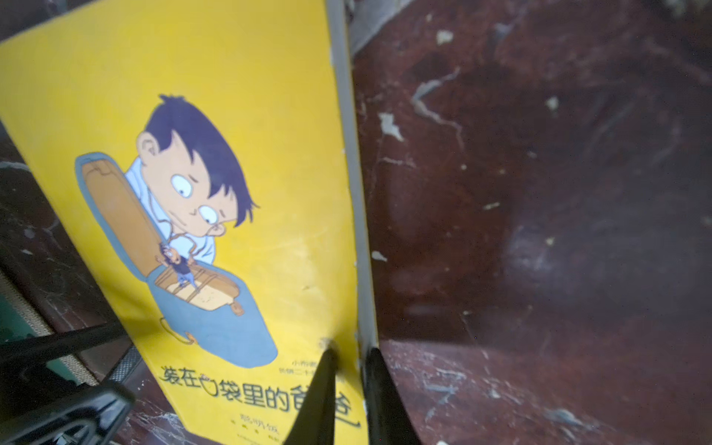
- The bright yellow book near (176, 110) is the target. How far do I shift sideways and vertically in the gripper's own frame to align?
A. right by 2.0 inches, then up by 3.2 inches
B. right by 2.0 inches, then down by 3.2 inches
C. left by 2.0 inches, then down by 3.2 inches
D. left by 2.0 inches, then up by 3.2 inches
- D.
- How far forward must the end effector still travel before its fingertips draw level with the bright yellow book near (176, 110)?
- 0.6 inches
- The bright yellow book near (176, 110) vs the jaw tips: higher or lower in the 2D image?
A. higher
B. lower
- A.
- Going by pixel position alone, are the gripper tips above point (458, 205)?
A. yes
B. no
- B.
